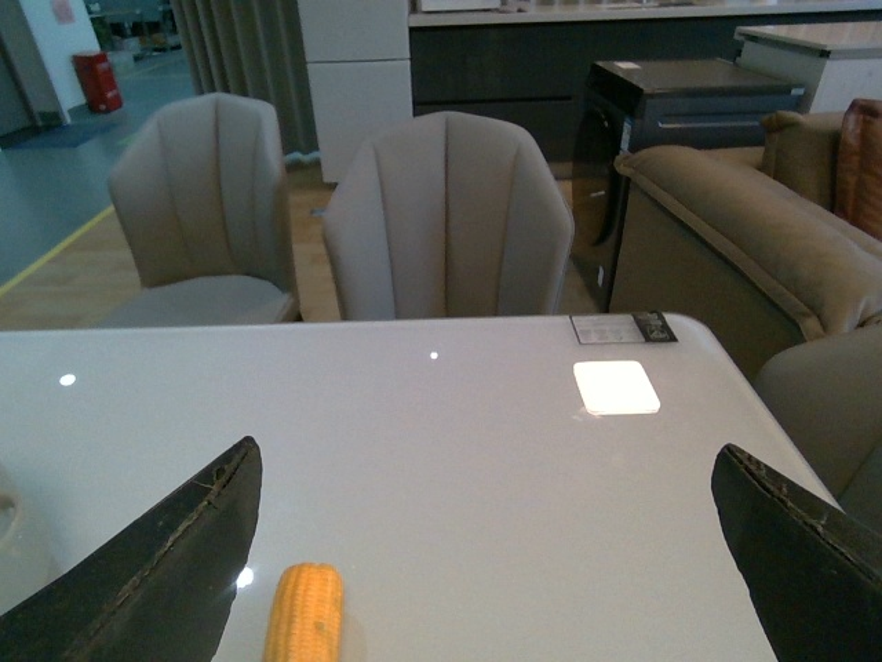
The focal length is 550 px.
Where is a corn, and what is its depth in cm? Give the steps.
Position in the image: (308, 603)
Edges: (272, 610), (340, 617)
Span in the image = √((340 - 272)² + (617 - 610)²) = 68 px
Physical span ≈ 4.7 cm
Depth = focal length · physical span / span in the image = 550 · 4.7 / 68 = 38.0 cm
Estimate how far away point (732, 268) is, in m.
1.283
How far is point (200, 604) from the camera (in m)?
0.079
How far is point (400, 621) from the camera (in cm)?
42.5
